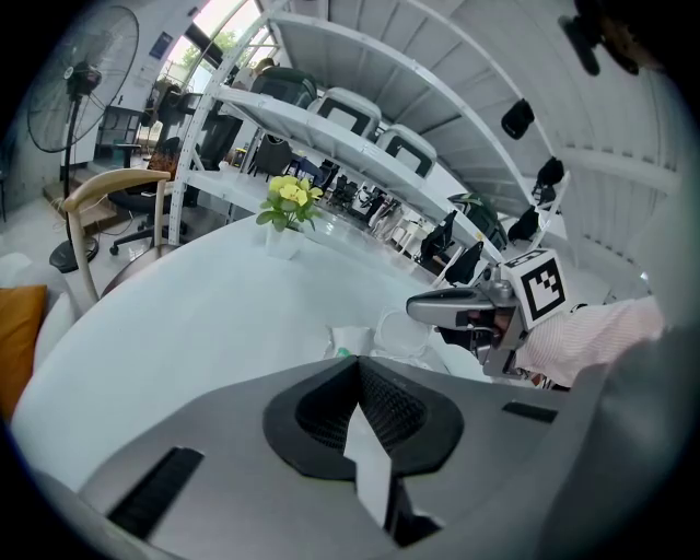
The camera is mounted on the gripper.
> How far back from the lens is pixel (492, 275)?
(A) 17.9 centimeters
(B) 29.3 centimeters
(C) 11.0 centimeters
A
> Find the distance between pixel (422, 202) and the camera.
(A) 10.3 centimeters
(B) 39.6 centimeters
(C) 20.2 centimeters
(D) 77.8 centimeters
D
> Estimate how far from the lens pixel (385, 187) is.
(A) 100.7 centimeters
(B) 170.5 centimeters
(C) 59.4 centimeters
A
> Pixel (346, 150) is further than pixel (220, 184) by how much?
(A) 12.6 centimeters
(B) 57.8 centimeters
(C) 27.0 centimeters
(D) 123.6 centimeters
A
